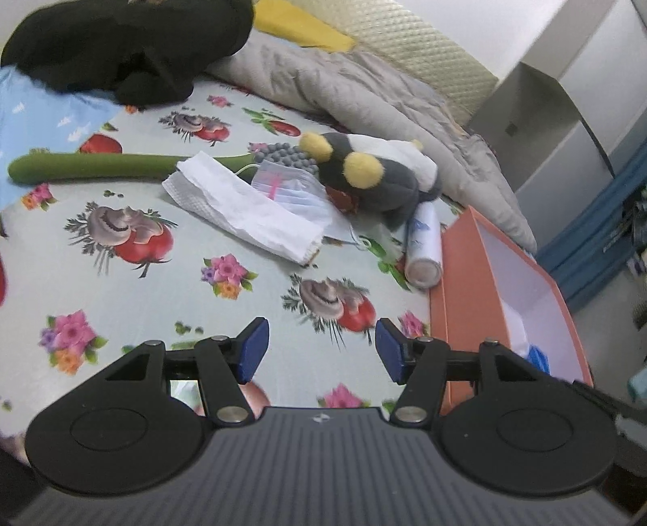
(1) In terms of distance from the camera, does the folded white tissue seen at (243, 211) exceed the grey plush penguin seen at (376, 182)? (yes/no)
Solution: No
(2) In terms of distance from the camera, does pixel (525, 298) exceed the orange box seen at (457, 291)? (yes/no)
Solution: Yes
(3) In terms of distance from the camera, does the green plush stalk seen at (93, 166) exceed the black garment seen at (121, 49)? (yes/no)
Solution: No
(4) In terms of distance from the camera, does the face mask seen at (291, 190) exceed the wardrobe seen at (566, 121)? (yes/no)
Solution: No
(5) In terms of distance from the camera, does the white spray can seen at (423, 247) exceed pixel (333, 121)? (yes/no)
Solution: No
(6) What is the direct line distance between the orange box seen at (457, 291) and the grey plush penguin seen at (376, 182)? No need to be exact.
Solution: 0.19 meters
